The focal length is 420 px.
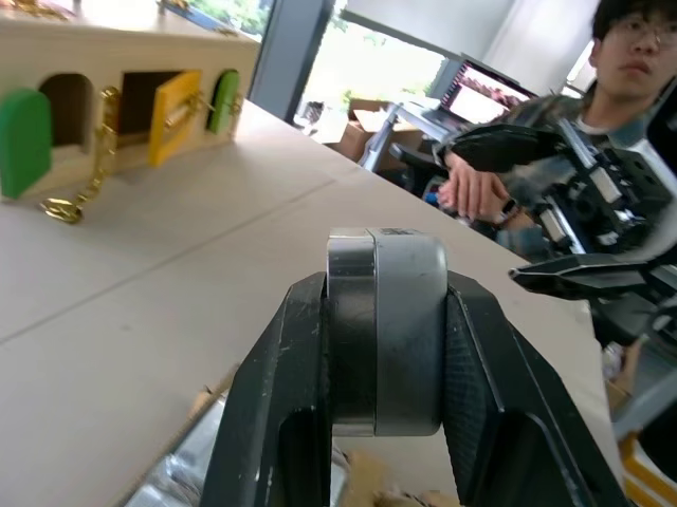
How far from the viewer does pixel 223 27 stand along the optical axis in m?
0.451

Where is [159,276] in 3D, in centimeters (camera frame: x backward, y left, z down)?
(-31.0, 13.6, 1.7)

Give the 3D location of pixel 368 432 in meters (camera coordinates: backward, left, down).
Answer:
(-0.083, -0.005, 0.036)

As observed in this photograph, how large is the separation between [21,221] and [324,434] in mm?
340

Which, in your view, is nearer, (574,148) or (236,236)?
(574,148)

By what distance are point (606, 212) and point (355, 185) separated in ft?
1.515

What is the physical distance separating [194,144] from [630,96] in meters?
0.807

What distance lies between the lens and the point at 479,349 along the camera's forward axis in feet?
0.211

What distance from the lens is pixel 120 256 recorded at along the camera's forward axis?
311 mm

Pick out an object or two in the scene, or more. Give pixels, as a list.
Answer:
- person (550, 117)

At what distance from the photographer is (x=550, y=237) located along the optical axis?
0.685ft

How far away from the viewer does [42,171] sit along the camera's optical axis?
311 millimetres

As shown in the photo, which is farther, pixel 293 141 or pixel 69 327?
pixel 293 141

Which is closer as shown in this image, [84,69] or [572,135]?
[572,135]

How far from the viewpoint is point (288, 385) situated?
61mm

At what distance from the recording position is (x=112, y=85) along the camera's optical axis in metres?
0.325

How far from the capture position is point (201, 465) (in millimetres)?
161
